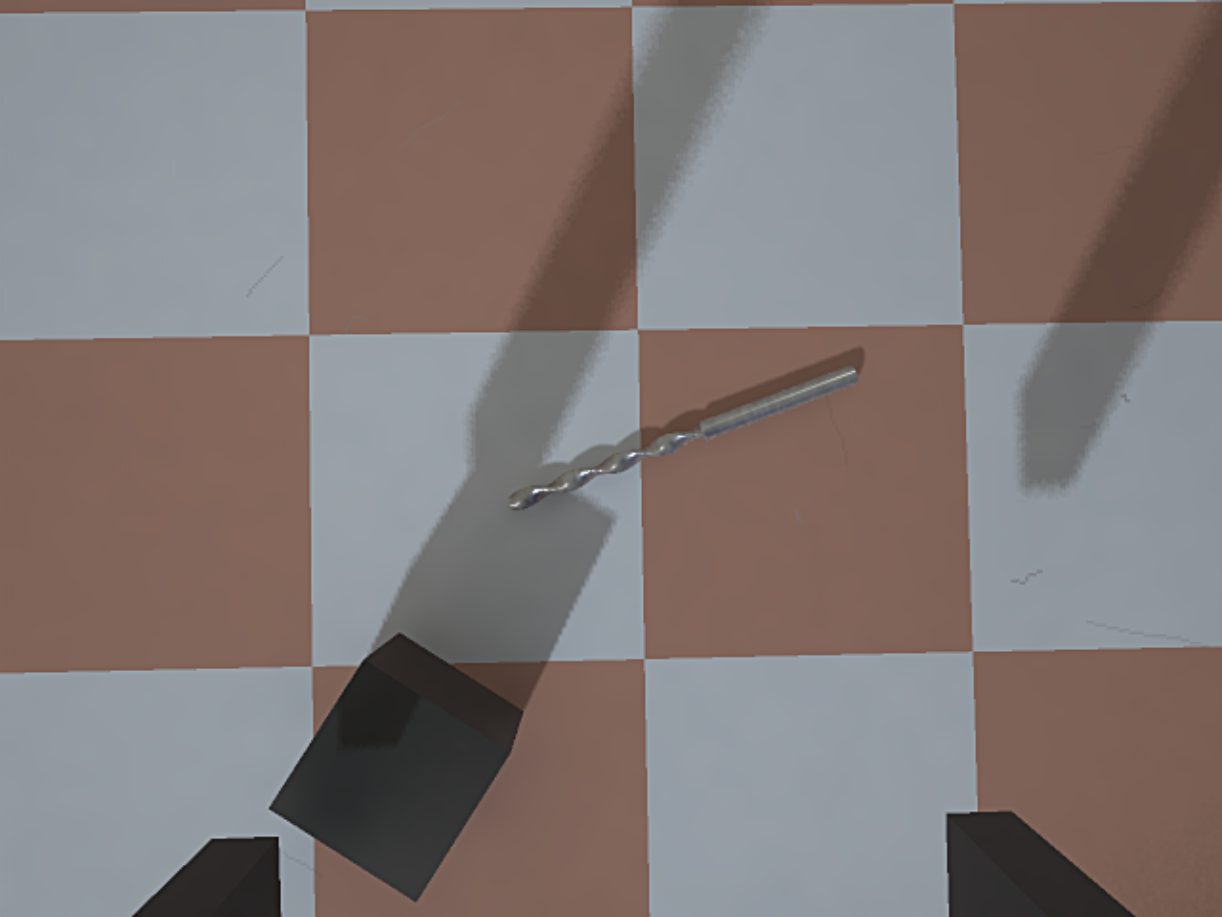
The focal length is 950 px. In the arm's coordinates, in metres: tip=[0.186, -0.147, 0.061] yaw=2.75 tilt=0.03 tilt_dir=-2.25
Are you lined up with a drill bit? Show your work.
Drill bit: pixel (701, 430)
Where the gripper would land: (610, 781)
Gap right in the picture ≈ 0.016 m
Gap up in the picture ≈ 0.054 m
Picture right, in the arm's axes = (cos(yaw), sin(yaw)) = (cos(2.75), sin(2.75)) = (-0.924, 0.382)
Picture up, in the arm's axes = (-sin(yaw), cos(yaw)) = (-0.382, -0.924)
Move = gap right × picture right + gap up × picture up = 0.016 × (-0.924, 0.382) + 0.054 × (-0.382, -0.924) = (-0.035, -0.044) m
Goal = tip + move = (0.186, -0.147) + (-0.035, -0.044) = (0.151, -0.191) m
Length of the move = √((-0.035)² + (-0.044)²) = 0.056 m
Lined up (within 0.02 m)? 0.056 ≥ 0.02, so no
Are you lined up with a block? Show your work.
Block: pixel (400, 765)
Where the gripper would land: (610, 781)
Gap right in the picture ≈ -0.028 m
Gap up in the picture ≈ 0.010 m
Picture right, in the arm's axes = (cos(yaw), sin(yaw)) = (cos(2.75), sin(2.75)) = (-0.924, 0.382)
Picture up, in the arm's axes = (-sin(yaw), cos(yaw)) = (-0.382, -0.924)
Move = gap right × picture right + gap up × picture up = -0.028 × (-0.924, 0.382) + 0.010 × (-0.382, -0.924) = (0.022, -0.020) m
Goal = tip + move = (0.186, -0.147) + (0.022, -0.020) = (0.208, -0.167) m
Length of the move = √(0.022² + (-0.020)²) = 0.030 m
Lined up (within 0.02 m)? 0.030 ≥ 0.02, so no
